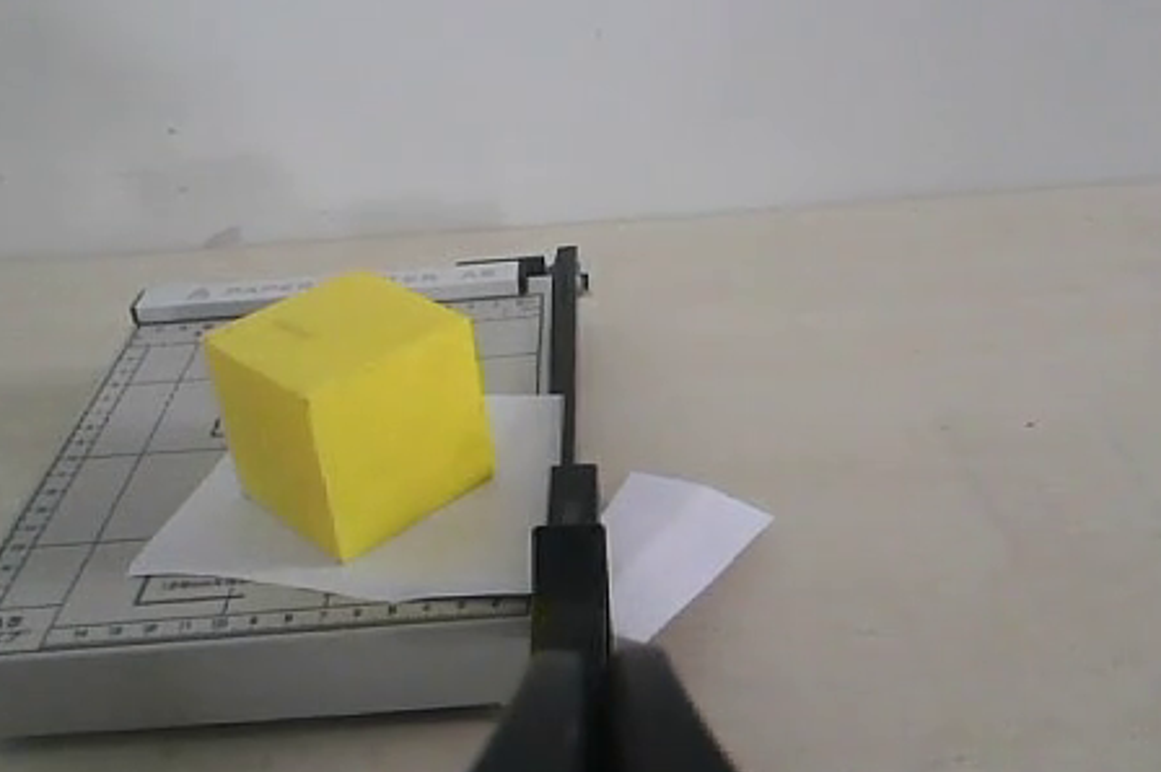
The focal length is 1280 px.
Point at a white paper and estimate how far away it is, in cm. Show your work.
Location: (680, 532)
Edges: (614, 495), (706, 586)
Size in pixels = sqrt((706 - 614)^2 + (586 - 495)^2) = 129 px
Actual size: about 4.5 cm
Distance from the camera = focal length * actual size / size in pixels = 1280 * 4.5 / 129 = 44.7 cm
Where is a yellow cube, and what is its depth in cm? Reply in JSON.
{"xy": [345, 382], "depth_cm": 37.9}
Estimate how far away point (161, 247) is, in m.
0.71
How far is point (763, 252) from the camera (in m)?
0.65
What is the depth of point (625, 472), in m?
0.49
